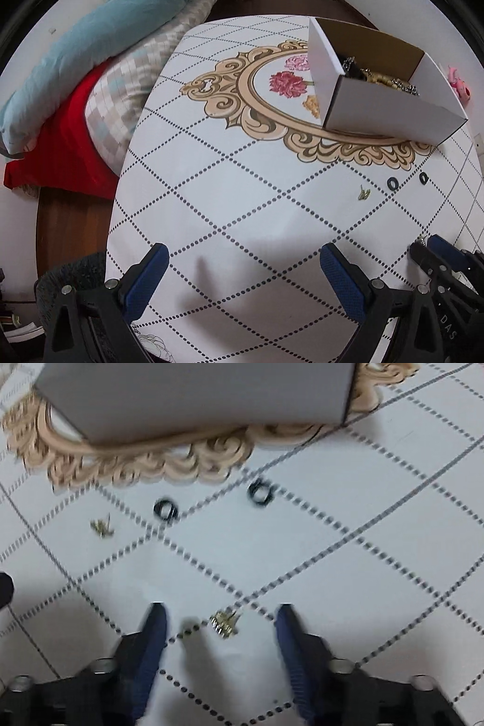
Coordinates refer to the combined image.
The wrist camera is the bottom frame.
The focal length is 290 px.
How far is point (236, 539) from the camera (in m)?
0.151
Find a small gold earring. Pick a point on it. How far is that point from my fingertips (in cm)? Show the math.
Where the fingertips would meet: at (223, 616), depth: about 12.9 cm
Small gold earring: at (225, 622), depth: about 14.0 cm
Ahead = object depth - fingertip depth = 14.0 - 12.9 = 1.1 cm
Right of the fingertips: about 0.1 cm
Down from the fingertips: about 0.6 cm
Total distance = sqrt(ahead^2 + right^2 + down^2) = sqrt(1.1^2 + 0.1^2 + 0.6^2) = 1.3 cm
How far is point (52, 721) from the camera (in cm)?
6.4
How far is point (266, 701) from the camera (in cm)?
12.5
